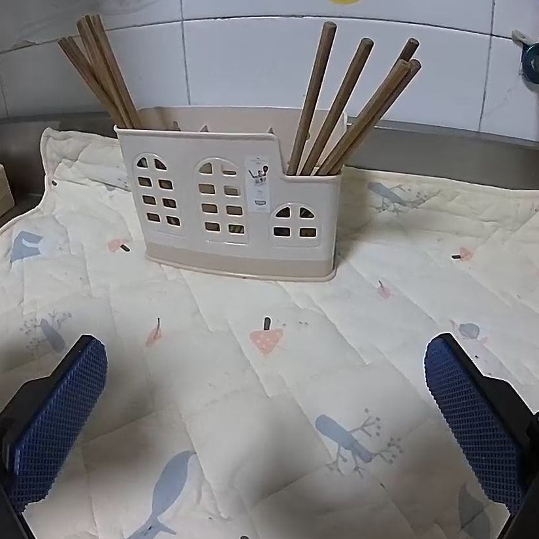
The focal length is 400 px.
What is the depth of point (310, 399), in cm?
26.1
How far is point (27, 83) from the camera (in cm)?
49.0
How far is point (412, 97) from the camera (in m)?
0.39
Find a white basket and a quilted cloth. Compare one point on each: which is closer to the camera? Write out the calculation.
White basket: pixel (211, 211), depth ~ 34.5 cm
Quilted cloth: pixel (265, 468), depth ~ 21.7 cm
Depths: 21.7 < 34.5
Answer: quilted cloth
